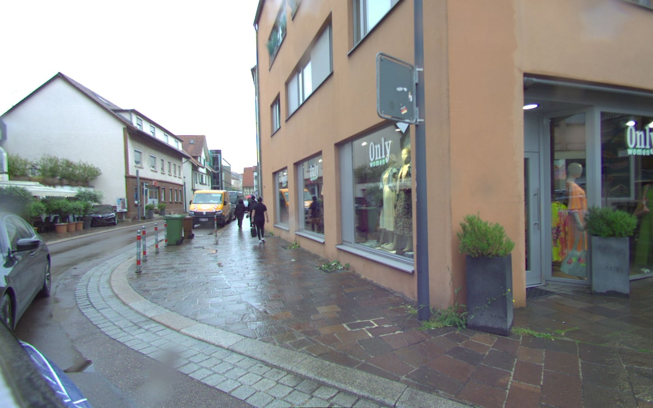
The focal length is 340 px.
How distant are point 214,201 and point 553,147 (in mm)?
19824

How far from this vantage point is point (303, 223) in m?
10.8

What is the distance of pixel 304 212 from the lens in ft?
34.8

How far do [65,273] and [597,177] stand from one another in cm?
1061

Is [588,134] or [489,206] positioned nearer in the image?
[489,206]

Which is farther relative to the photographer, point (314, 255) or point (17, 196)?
point (17, 196)

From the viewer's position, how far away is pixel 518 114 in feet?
13.9

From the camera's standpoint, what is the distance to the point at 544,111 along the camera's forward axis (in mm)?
5386

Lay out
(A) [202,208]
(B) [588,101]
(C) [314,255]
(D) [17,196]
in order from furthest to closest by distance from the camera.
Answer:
(A) [202,208], (D) [17,196], (C) [314,255], (B) [588,101]

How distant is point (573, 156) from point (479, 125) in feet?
7.30

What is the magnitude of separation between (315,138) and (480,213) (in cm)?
547

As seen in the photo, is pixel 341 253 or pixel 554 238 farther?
pixel 341 253

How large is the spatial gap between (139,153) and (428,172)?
30.2m

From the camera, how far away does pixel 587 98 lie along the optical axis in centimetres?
484

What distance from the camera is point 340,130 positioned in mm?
7161

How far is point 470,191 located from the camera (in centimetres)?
396

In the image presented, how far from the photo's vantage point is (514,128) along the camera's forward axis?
164 inches

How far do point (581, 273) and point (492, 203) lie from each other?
7.73 ft

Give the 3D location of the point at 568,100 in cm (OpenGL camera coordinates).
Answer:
(347, 140, -478)

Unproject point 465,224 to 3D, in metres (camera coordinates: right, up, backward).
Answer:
(1.67, -0.25, -3.94)

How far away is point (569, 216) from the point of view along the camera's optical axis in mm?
6075

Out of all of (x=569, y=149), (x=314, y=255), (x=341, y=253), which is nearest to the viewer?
(x=569, y=149)

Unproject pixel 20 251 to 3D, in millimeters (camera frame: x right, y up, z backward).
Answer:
(-3715, -581, -4197)
